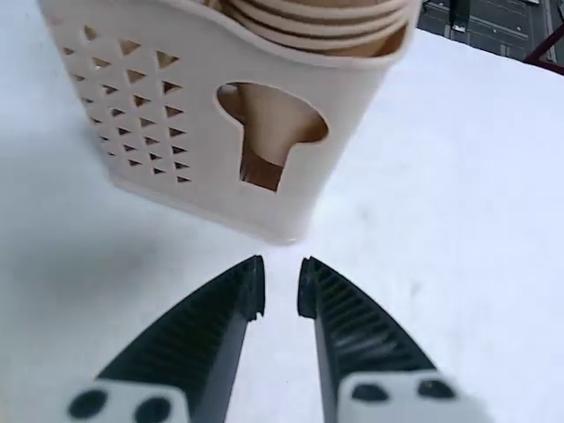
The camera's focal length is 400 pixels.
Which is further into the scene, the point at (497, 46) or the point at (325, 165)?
the point at (497, 46)
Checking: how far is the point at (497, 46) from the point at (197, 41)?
181.8 cm
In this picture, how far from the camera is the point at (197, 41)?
14.7 cm
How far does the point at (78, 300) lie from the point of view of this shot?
23.1 cm
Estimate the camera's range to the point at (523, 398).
25.0 cm
